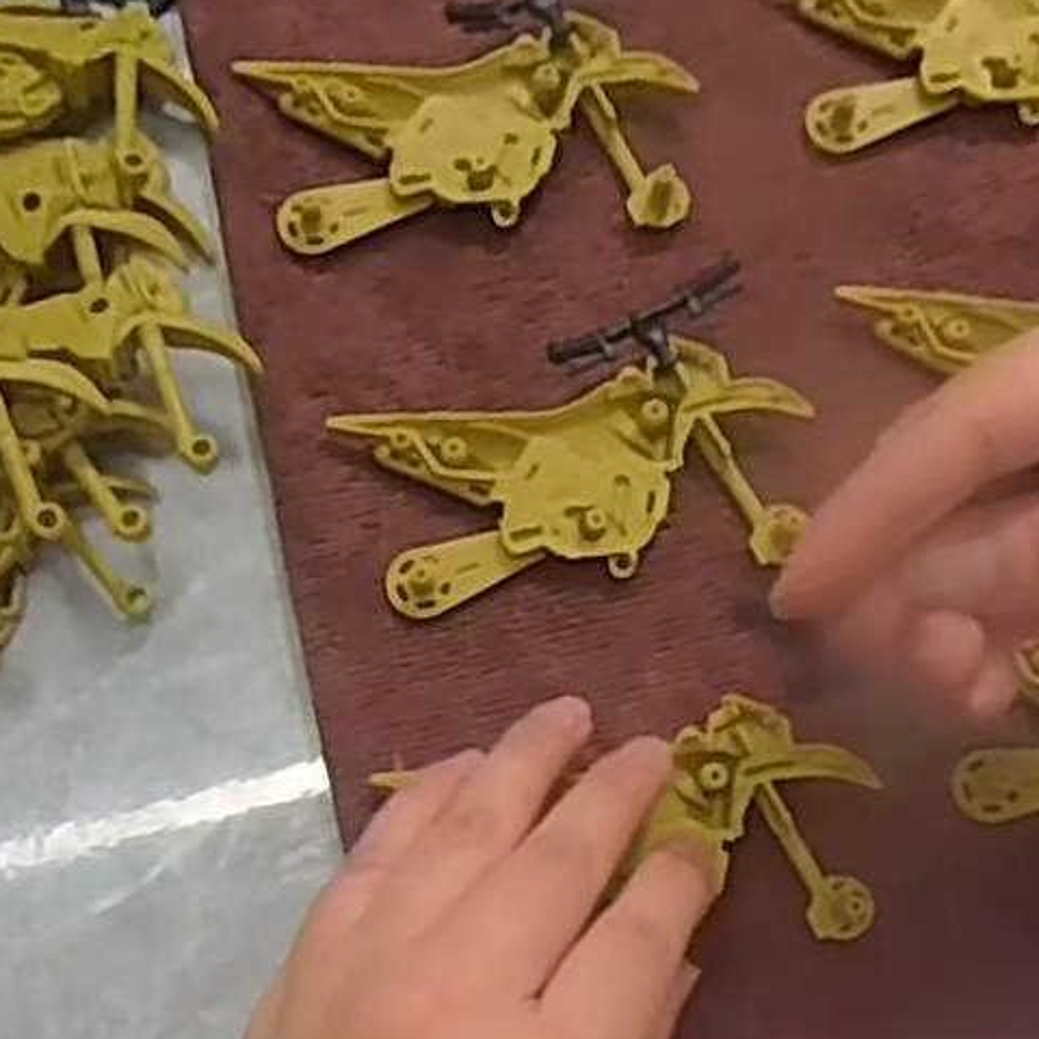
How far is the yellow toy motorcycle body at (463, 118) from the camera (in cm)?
34.6
